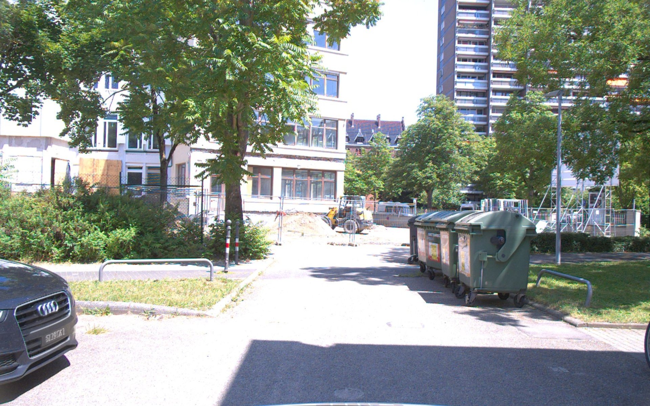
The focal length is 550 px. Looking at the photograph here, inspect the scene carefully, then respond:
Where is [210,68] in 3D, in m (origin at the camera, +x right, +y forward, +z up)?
(-2.76, 12.61, 2.88)

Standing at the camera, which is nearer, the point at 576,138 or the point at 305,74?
the point at 305,74

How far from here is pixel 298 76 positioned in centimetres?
1440

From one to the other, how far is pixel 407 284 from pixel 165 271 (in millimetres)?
5133

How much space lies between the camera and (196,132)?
16.1m

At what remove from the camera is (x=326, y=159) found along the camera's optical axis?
4626 cm

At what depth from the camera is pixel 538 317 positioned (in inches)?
305

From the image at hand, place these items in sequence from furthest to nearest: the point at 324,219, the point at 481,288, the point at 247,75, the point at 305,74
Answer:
the point at 324,219
the point at 305,74
the point at 247,75
the point at 481,288

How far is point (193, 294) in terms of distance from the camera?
851 cm

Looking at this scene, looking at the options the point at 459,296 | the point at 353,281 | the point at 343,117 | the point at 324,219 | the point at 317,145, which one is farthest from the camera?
the point at 317,145

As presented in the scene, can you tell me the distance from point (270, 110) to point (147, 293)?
573cm

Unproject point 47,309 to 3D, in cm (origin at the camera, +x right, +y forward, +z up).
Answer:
(-221, 426, -82)

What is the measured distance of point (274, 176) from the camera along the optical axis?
43.9 metres

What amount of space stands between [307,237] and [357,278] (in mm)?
17434

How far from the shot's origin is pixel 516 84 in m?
16.5

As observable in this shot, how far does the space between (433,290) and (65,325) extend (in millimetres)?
7139

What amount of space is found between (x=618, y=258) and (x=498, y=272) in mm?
11392

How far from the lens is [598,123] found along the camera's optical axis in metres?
19.8

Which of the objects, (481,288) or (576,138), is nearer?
(481,288)

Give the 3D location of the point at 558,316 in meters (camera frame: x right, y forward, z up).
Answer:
(3.25, 7.76, -1.58)

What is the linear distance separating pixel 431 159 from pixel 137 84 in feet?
143

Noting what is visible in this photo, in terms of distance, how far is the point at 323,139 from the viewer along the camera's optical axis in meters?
46.2

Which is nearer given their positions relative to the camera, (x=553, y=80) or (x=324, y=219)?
(x=553, y=80)
